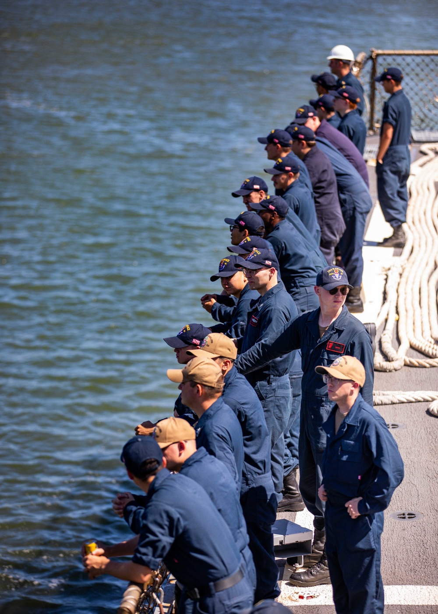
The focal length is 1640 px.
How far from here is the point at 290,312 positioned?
1120 centimetres

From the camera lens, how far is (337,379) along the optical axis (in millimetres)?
8422

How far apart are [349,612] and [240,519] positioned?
1288 millimetres

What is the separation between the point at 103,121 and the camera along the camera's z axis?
6287 centimetres

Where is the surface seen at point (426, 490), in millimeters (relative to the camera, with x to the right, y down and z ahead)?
(1520, 1344, 11961)

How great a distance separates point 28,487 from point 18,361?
26.9 feet

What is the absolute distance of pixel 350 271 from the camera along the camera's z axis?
56.8ft

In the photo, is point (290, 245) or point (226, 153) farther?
point (226, 153)

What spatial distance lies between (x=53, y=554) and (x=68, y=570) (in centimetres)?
75

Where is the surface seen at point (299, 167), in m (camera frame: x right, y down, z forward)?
(0.75, -1.30, 15.24)

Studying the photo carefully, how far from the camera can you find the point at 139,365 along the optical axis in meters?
31.9

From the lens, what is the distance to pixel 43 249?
41.5m

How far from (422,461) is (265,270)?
2464mm

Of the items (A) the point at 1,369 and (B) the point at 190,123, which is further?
(B) the point at 190,123

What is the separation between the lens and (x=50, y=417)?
28.4 meters

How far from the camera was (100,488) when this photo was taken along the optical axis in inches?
933

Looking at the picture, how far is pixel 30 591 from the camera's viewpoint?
18922mm

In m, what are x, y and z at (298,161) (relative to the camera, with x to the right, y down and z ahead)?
(0.74, -1.36, 15.30)

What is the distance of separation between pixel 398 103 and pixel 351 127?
2.08ft

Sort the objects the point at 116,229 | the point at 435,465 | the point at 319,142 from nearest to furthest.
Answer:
the point at 435,465 < the point at 319,142 < the point at 116,229

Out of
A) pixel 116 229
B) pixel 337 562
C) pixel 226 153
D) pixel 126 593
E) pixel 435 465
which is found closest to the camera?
pixel 126 593

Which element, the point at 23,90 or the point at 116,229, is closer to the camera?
the point at 116,229

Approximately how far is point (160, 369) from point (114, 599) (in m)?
13.6
